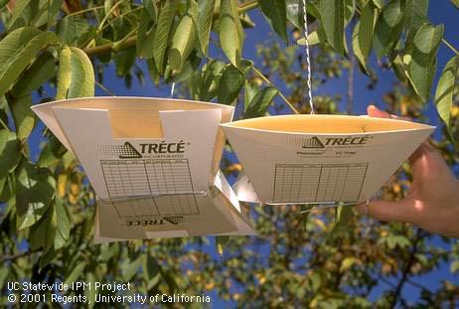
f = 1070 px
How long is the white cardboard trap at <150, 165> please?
Roughly 0.26 meters.

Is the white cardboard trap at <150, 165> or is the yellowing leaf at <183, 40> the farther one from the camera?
The yellowing leaf.

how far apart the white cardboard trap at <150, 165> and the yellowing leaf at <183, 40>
Roughly 0.28 meters.

